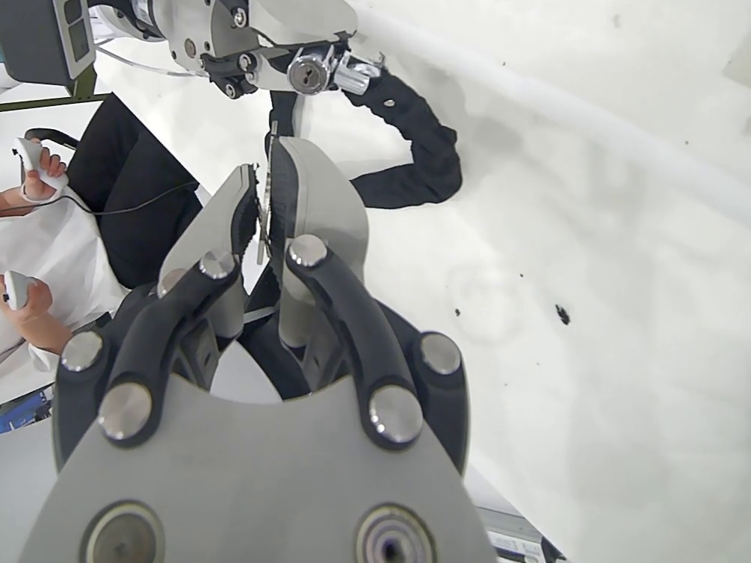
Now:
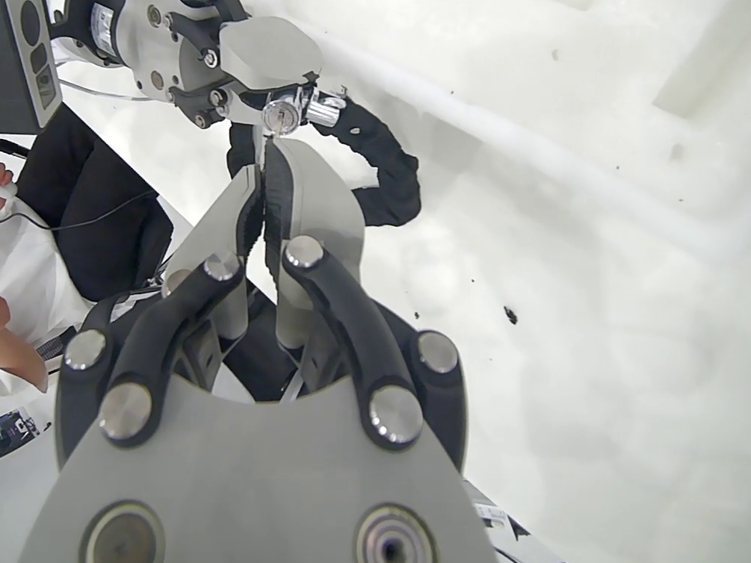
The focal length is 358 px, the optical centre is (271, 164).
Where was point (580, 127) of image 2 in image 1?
[645, 99]
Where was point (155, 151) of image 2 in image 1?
[196, 138]
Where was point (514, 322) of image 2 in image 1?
[566, 322]
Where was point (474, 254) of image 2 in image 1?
[522, 246]
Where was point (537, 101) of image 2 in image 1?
[597, 72]
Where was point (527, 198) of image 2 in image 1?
[584, 184]
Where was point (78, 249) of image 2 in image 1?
[119, 235]
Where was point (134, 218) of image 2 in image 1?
[173, 209]
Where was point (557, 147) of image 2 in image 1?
[619, 121]
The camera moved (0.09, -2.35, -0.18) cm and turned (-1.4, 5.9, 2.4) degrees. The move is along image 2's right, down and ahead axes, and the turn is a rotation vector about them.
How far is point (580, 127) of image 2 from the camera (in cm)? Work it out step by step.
Same point in image 1: (645, 99)
Lens distortion: too large to triangulate
Depth by eye ≈ 17.5 cm
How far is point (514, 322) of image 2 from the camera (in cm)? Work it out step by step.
Same point in image 1: (566, 322)
Lens distortion: too large to triangulate
Depth by eye ≈ 25.8 cm
